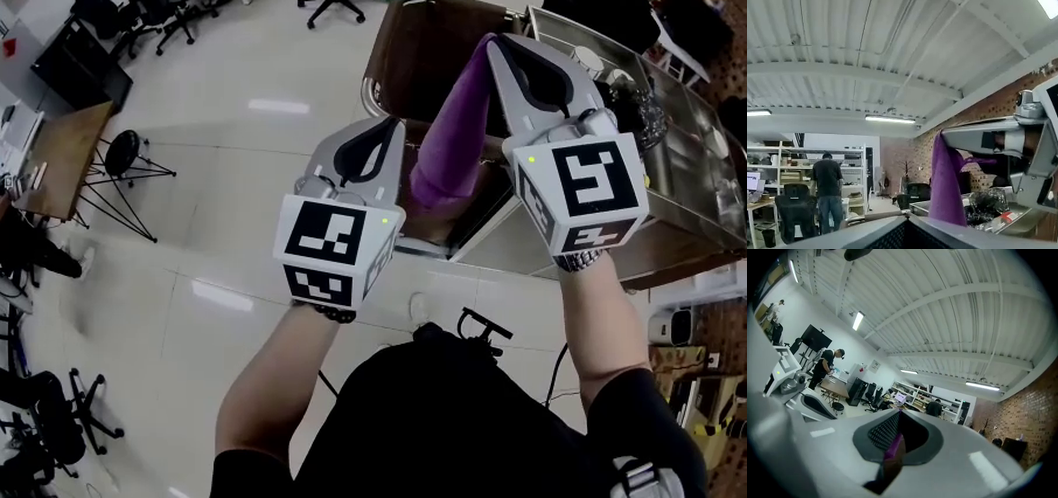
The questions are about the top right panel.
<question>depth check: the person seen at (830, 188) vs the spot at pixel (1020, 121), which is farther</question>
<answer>the person seen at (830, 188)</answer>
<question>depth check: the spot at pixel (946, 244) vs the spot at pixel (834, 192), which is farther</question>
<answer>the spot at pixel (834, 192)</answer>
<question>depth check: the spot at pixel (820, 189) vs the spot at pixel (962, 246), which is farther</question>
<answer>the spot at pixel (820, 189)</answer>
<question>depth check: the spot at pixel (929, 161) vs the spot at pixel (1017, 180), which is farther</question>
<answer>the spot at pixel (929, 161)</answer>
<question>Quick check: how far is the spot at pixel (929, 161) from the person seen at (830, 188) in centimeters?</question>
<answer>257.2 cm</answer>
